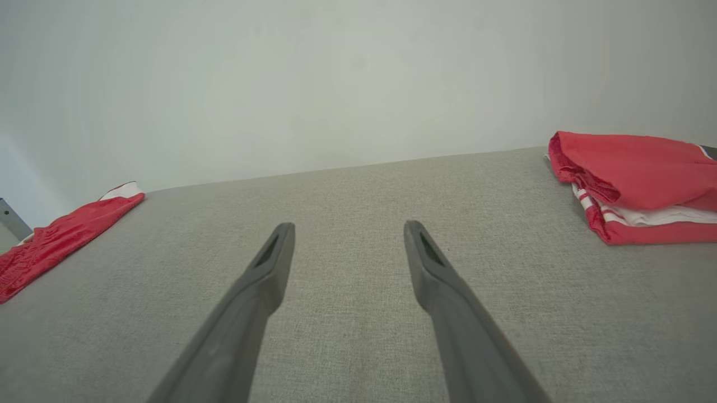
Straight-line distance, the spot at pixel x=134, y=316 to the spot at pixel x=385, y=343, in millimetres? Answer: About 248 mm
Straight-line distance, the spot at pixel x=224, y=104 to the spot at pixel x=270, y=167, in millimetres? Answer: About 170 mm
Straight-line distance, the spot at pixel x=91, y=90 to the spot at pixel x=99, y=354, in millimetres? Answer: About 757 mm
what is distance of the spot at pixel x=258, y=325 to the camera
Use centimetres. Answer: About 7.6 cm
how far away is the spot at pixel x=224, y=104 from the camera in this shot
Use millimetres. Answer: About 620 mm
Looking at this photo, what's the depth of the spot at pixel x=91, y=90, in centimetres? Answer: About 65.6 cm
